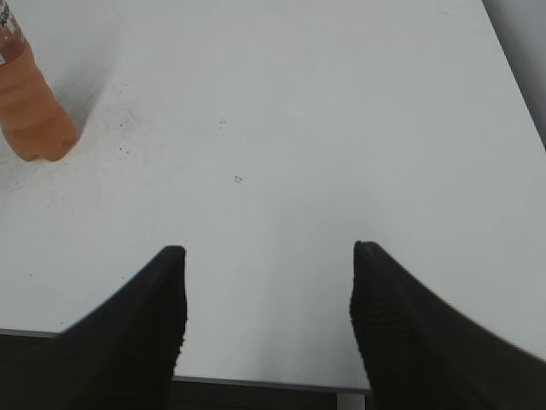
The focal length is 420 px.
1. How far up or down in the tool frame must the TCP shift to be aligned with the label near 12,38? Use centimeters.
Up 4.3 centimeters.
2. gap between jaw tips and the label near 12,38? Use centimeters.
Approx. 33.7 centimeters.
